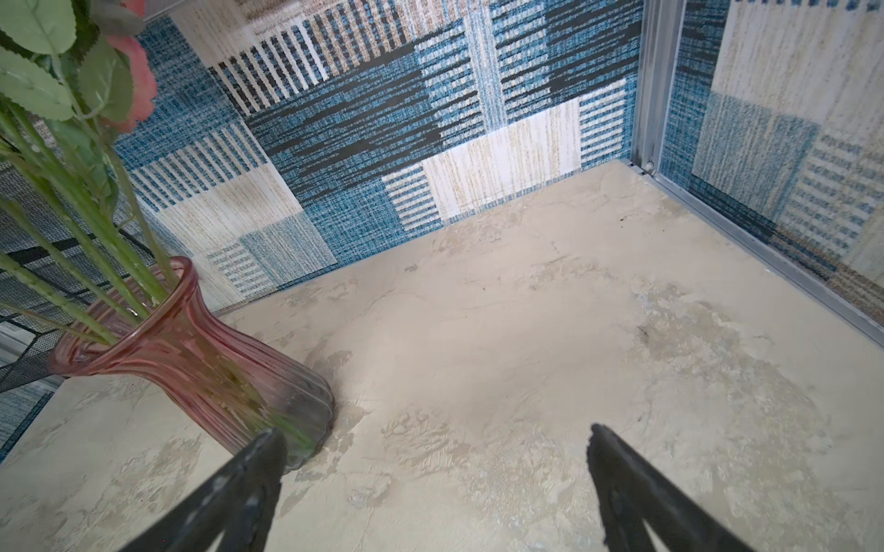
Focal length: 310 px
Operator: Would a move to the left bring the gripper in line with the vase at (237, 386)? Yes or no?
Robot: yes
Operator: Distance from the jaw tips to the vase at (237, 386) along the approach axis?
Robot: 141mm
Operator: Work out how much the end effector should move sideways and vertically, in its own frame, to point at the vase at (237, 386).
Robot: left 179mm and down 119mm
